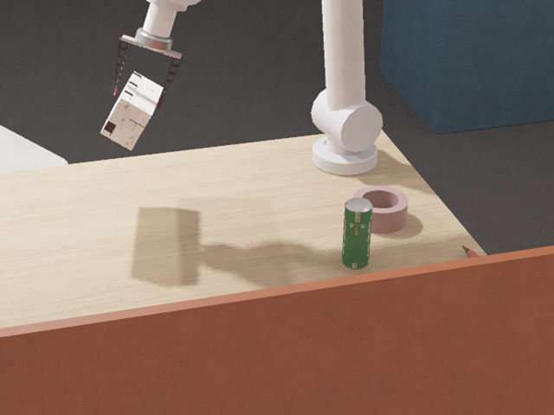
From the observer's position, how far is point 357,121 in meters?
3.01

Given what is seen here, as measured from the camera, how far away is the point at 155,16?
8.815 feet

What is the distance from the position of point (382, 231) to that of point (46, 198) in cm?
69.7

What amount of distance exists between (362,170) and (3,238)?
2.559 ft

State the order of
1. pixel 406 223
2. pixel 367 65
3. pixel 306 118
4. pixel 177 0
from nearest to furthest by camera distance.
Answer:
pixel 177 0
pixel 406 223
pixel 306 118
pixel 367 65

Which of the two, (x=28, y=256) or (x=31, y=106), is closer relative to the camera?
(x=28, y=256)

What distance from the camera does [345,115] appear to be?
2992 mm

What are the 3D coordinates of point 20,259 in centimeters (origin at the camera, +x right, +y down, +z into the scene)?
(-49.2, 10.0, 272.7)

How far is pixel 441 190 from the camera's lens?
15.205 feet

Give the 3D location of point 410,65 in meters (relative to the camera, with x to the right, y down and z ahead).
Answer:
(0.483, -0.514, 5.134)

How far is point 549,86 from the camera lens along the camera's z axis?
503.0cm

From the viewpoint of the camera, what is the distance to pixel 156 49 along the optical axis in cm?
269.9

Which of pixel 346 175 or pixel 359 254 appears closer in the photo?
pixel 359 254

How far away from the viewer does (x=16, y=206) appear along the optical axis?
2.91m

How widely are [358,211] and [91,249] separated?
0.53 m

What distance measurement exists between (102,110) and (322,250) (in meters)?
2.45

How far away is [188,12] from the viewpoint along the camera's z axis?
5.92 metres

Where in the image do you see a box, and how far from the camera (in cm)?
(132, 111), 266.1 cm
